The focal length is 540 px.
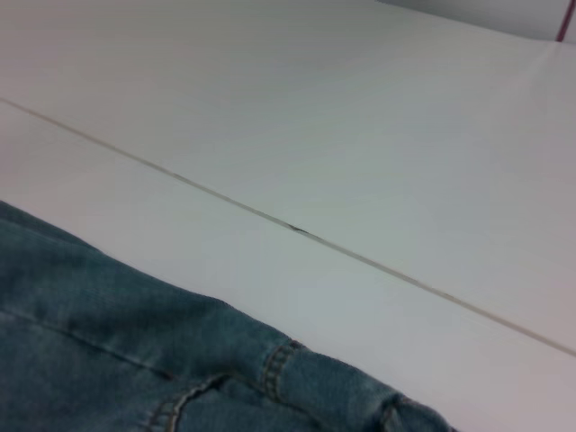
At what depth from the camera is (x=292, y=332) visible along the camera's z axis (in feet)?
1.067

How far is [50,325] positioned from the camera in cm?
30.2

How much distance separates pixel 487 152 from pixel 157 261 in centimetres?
33.4

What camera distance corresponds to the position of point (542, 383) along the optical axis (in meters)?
0.312

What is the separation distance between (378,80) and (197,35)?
0.249m

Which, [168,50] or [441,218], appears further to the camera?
[168,50]

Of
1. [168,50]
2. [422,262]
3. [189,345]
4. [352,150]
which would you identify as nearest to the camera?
[189,345]

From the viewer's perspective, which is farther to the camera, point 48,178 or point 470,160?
point 470,160

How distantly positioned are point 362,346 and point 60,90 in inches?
16.38

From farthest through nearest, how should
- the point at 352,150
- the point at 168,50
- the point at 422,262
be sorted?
the point at 168,50, the point at 352,150, the point at 422,262

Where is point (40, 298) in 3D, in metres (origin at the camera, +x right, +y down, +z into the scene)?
(-0.144, 0.046, 0.314)

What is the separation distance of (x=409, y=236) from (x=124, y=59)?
0.408 meters

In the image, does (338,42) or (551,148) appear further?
(338,42)

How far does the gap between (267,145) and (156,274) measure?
19.3cm

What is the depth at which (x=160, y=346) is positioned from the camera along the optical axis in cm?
29.5

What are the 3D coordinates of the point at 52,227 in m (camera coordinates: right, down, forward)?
(-0.165, 0.007, 0.377)

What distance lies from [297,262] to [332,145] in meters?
0.173

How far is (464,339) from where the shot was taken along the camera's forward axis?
33.3 cm

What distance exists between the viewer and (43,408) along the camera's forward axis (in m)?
0.268

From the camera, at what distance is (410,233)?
0.414m

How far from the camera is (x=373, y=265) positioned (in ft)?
1.249

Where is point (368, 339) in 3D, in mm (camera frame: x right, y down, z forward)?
(45, 73, 327)

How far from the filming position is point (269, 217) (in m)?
0.414
